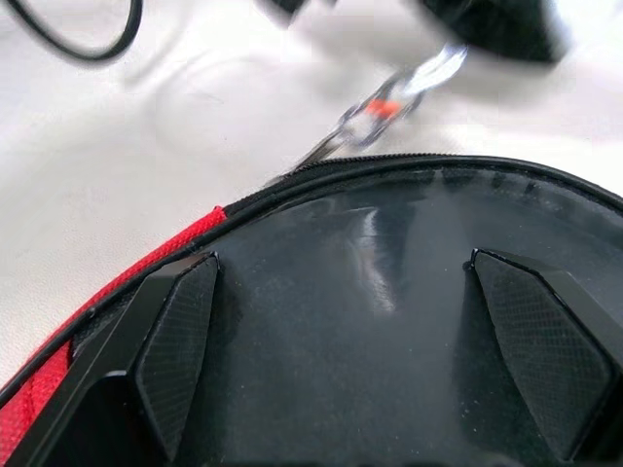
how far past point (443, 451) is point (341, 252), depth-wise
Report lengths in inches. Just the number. 1.0
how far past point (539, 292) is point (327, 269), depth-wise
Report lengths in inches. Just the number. 1.2
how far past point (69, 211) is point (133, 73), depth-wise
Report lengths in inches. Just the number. 1.6
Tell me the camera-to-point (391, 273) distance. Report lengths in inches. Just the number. 4.1
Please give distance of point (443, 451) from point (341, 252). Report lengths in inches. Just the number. 2.0
